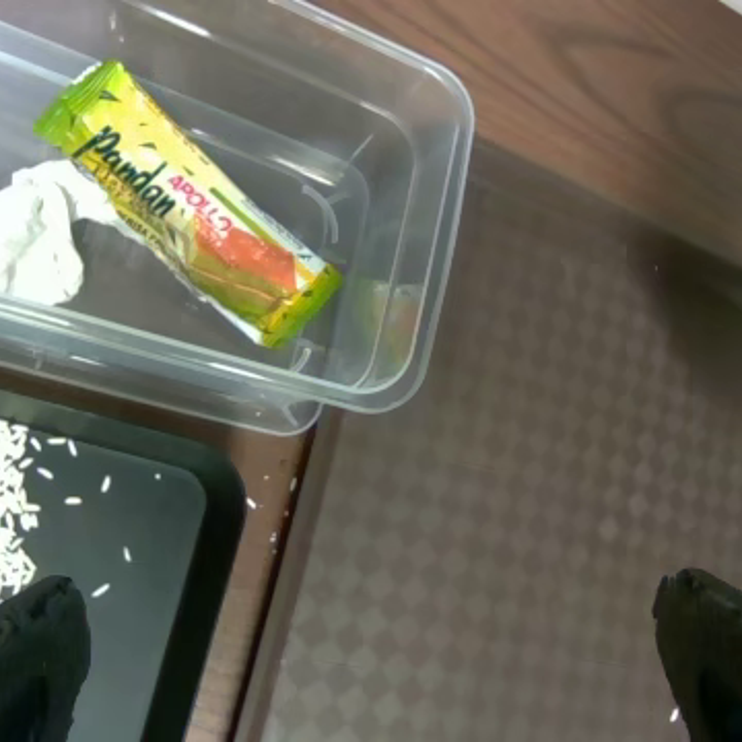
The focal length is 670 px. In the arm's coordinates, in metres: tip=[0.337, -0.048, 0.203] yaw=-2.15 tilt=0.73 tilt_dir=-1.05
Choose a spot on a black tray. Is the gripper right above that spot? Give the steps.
Black tray: pixel (167, 514)
Spot straight below the gripper: (179, 531)
Error right in the image ~ -0.006 m
Error up in the image ~ 0.007 m
Image right, in the arm's axes = (cos(yaw), sin(yaw)) = (cos(-2.15), sin(-2.15)) = (-0.547, -0.837)
Image up, in the arm's axes = (-sin(yaw), cos(yaw)) = (0.837, -0.547)
Move = error right * image right + error up * image up = -0.006 * (-0.547, -0.837) + 0.007 * (0.837, -0.547) = (0.009, 0.001) m
Target = tip + move = (0.337, -0.048) + (0.009, 0.001) = (0.346, -0.047) m
Length of the move = sqrt(0.009**2 + 0.001**2) = 0.009 m
Lined up (within 0.02 m)? 0.009 < 0.02, so yes
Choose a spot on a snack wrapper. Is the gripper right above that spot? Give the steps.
Snack wrapper: pixel (231, 254)
Spot straight below the gripper: (179, 531)
Error right in the image ~ 0.013 m
Error up in the image ~ 0.121 m
Image right, in the arm's axes = (cos(yaw), sin(yaw)) = (cos(-2.15), sin(-2.15)) = (-0.547, -0.837)
Image up, in the arm's axes = (-sin(yaw), cos(yaw)) = (0.837, -0.547)
Move = error right * image right + error up * image up = 0.013 * (-0.547, -0.837) + 0.121 * (0.837, -0.547) = (0.094, -0.077) m
Target = tip + move = (0.337, -0.048) + (0.094, -0.077) = (0.431, -0.125) m
Length of the move = sqrt(0.094**2 + (-0.077)**2) = 0.122 m
Lined up (within 0.02 m)? 0.122 >= 0.02, so no
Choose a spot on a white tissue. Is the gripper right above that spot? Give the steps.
White tissue: pixel (7, 254)
Spot straight below the gripper: (179, 531)
Error right in the image ~ -0.073 m
Error up in the image ~ 0.103 m
Image right, in the arm's axes = (cos(yaw), sin(yaw)) = (cos(-2.15), sin(-2.15)) = (-0.547, -0.837)
Image up, in the arm's axes = (-sin(yaw), cos(yaw)) = (0.837, -0.547)
Move = error right * image right + error up * image up = -0.073 * (-0.547, -0.837) + 0.103 * (0.837, -0.547) = (0.126, 0.005) m
Target = tip + move = (0.337, -0.048) + (0.126, 0.005) = (0.463, -0.043) m
Length of the move = sqrt(0.126**2 + 0.005**2) = 0.126 m
Lined up (within 0.02 m)? 0.126 >= 0.02, so no
